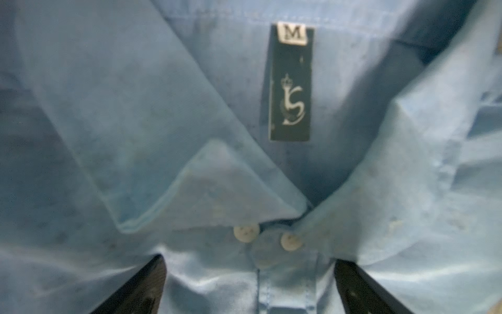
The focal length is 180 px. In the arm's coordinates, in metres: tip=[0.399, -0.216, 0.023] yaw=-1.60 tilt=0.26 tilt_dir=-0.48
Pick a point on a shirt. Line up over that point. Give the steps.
Shirt: pixel (122, 122)
Going straight down, the gripper lands at: (245, 262)
Gap right in the image ≈ -0.052 m
Gap up in the image ≈ 0.069 m
Image right, in the arm's axes = (cos(yaw), sin(yaw)) = (cos(-1.60), sin(-1.60)) = (-0.029, -1.000)
Image up, in the arm's axes = (-sin(yaw), cos(yaw)) = (1.000, -0.029)
Move = gap right * image right + gap up * image up = -0.052 * (-0.029, -1.000) + 0.069 * (1.000, -0.029) = (0.071, 0.050) m
New position = tip + move = (0.399, -0.216) + (0.071, 0.050) = (0.470, -0.166) m
Length of the move = sqrt(0.071^2 + 0.050^2) = 0.087 m
Lined up already (within 0.02 m)? 0.087 >= 0.02, so no
